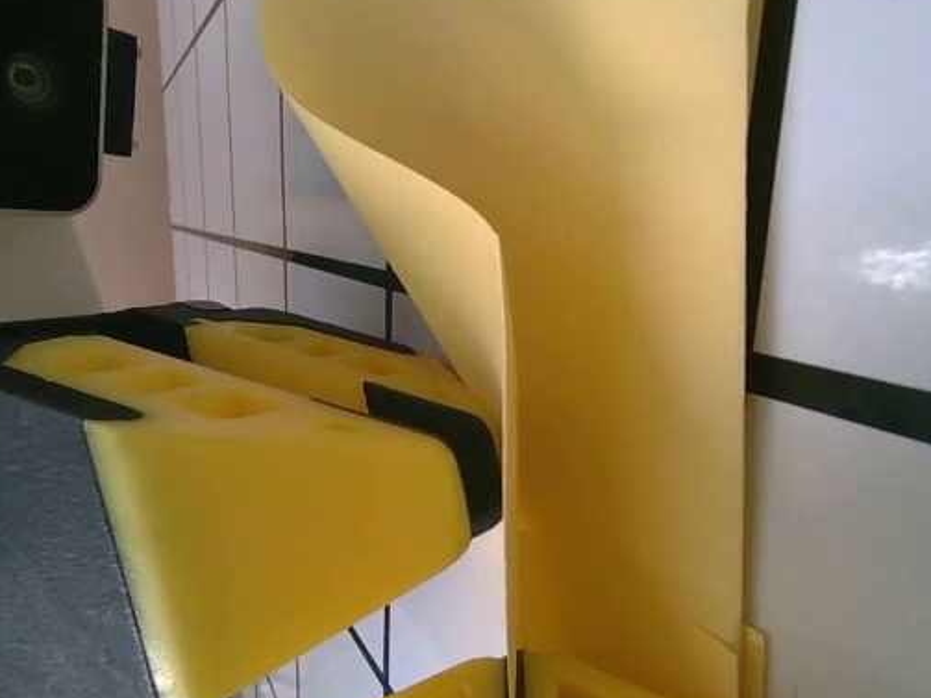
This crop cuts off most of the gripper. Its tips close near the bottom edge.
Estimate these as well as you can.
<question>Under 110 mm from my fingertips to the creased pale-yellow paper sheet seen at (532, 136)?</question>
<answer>yes</answer>
